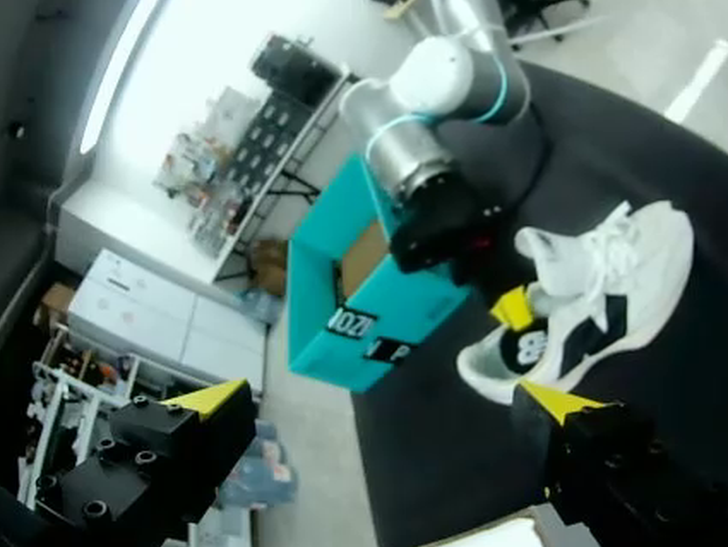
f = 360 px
**Can you tell how far the spot at pixel 232,228 is from the camera? Report lengths in meters.**
3.35 m.

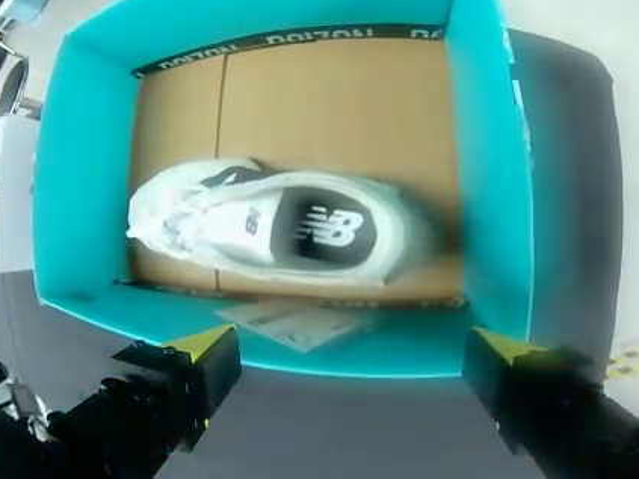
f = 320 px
**Can you tell how far the spot at pixel 159,61 is from the camera? Report lengths in meters.**
0.32 m.

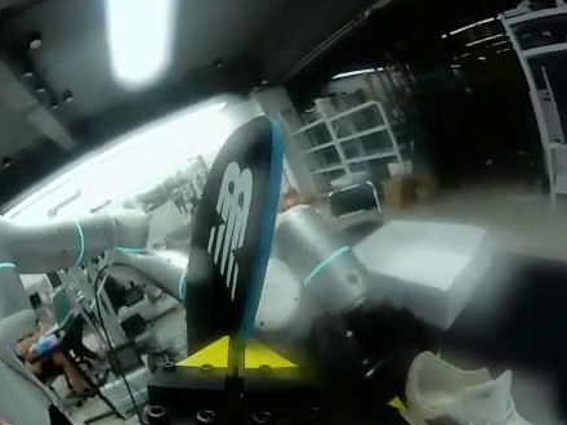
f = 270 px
**Can you tell how far the spot at pixel 415,213 is from the camera? Report lengths in meters.**
3.02 m.

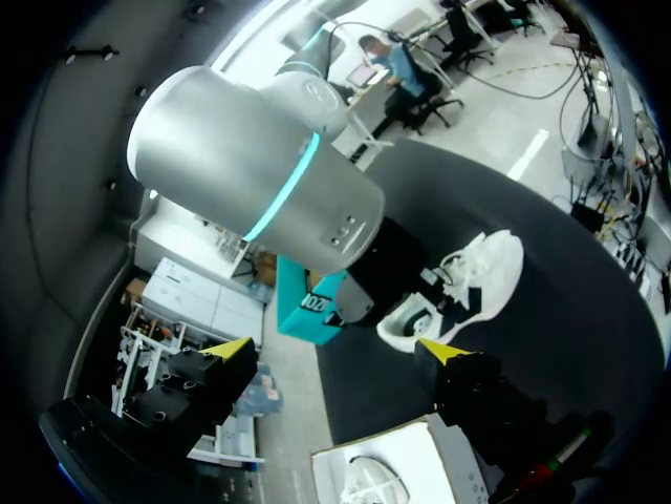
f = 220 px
**Can you tell how far the shoe at 472,277 is from the camera? Report lengths in meters.**
0.29 m.

